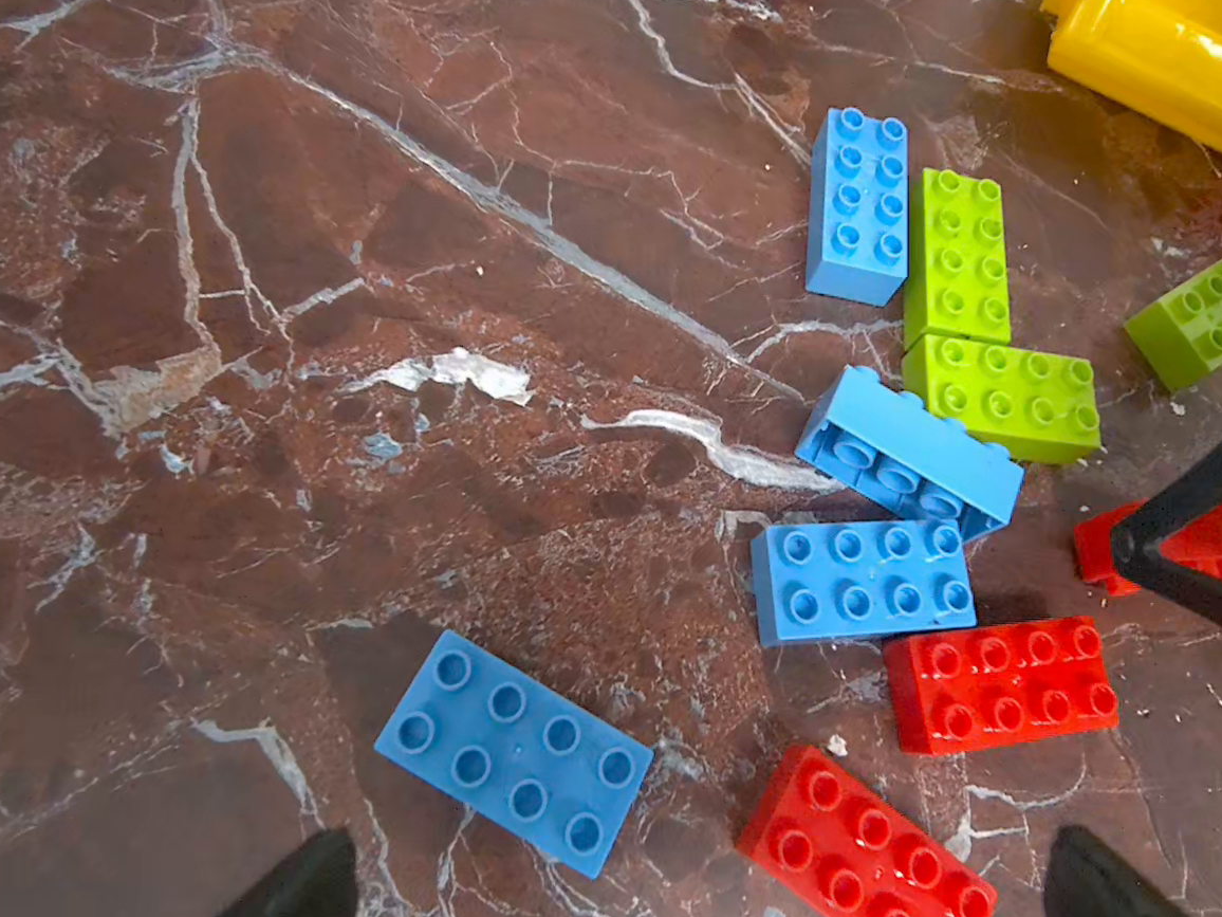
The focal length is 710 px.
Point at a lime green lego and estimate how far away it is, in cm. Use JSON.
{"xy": [1213, 315], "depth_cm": 27.5}
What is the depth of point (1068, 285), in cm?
29.1
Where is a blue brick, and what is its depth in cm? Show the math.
Position in the image: (507, 747)
Endpoints: (408, 688), (624, 817)
Size in pixels = √((624 - 408)² + (817 - 688)²) = 252 px
Actual size ≈ 6.3 cm
Depth = focal length × actual size / size in pixels = 710 × 6.3 / 252 = 17.8 cm
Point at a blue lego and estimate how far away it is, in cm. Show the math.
Position in the image: (874, 580)
Endpoints: (754, 588), (967, 568)
Size in pixels = √((967 - 754)² + (588 - 568)²) = 214 px
Actual size ≈ 6.7 cm
Depth = focal length × actual size / size in pixels = 710 × 6.7 / 214 = 22.2 cm
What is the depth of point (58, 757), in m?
0.180
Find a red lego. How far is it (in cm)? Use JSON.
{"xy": [867, 870], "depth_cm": 19.2}
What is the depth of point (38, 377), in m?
0.207
